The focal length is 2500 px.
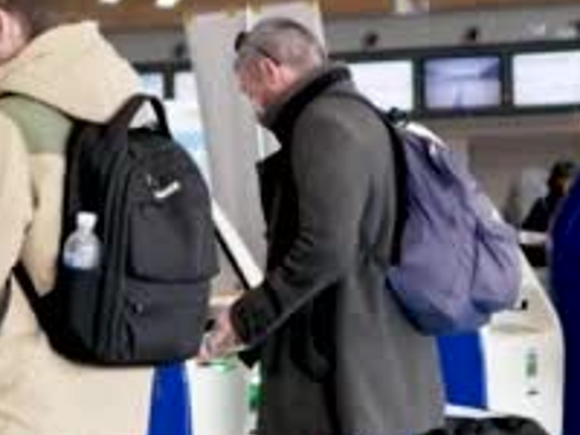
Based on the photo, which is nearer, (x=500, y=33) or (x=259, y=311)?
(x=259, y=311)

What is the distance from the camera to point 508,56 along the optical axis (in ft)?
54.3

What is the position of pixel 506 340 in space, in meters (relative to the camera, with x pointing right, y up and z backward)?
(0.57, -0.32, -6.53)

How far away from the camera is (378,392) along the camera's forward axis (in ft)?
15.5

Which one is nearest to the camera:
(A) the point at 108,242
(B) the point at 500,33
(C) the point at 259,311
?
(A) the point at 108,242

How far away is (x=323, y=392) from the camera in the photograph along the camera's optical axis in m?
4.72

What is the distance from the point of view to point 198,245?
387 cm

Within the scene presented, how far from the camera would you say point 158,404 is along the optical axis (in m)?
5.12

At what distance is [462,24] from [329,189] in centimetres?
1391

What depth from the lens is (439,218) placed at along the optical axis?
15.9ft

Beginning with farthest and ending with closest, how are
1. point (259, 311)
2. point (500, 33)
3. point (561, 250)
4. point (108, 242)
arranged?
point (500, 33) > point (561, 250) > point (259, 311) > point (108, 242)

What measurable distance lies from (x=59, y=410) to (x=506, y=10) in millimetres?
14748

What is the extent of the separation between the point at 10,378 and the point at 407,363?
1252mm

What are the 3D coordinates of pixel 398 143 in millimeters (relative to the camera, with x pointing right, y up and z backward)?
(211, 144, -4843)

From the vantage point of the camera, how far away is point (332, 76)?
15.8 feet

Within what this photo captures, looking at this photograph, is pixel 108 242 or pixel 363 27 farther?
pixel 363 27

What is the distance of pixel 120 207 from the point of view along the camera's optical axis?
12.3ft

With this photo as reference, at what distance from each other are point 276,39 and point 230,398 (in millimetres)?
889

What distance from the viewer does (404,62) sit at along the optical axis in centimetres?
1701

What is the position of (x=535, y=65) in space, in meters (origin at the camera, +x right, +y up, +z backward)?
(1.61, 1.00, -16.41)

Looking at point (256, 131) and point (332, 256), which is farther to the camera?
point (256, 131)

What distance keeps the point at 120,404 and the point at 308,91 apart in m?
1.16

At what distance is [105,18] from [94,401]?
97.5 feet
